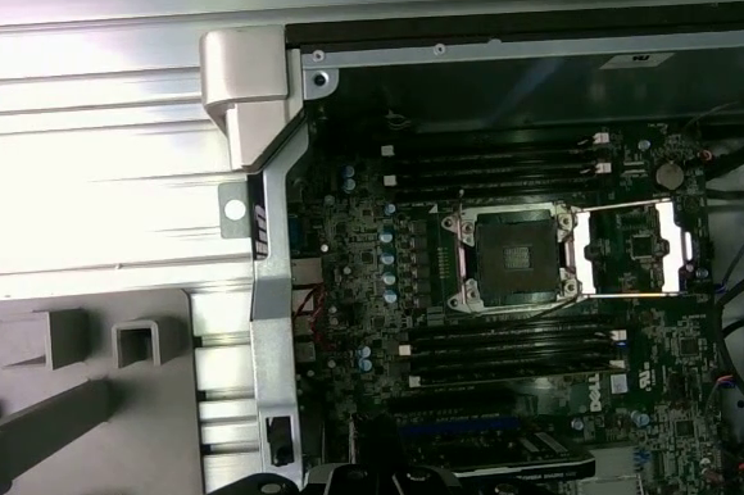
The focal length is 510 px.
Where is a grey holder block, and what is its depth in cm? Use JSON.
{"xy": [64, 327], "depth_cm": 34.1}
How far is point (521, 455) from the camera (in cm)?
29.5
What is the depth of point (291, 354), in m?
0.203
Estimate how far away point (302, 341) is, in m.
0.339
